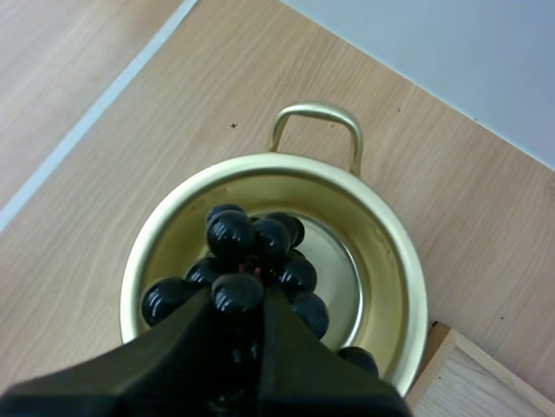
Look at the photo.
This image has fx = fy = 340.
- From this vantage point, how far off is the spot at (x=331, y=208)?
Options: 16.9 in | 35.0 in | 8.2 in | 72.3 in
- 8.2 in
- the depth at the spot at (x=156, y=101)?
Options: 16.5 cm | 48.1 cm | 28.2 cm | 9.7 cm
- 28.2 cm
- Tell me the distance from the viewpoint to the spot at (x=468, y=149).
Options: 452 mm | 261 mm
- 261 mm
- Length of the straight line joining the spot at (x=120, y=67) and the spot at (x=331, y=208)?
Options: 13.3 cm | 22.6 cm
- 22.6 cm
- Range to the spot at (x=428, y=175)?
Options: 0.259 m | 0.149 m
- 0.259 m
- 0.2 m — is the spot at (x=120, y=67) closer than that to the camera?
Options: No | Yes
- No
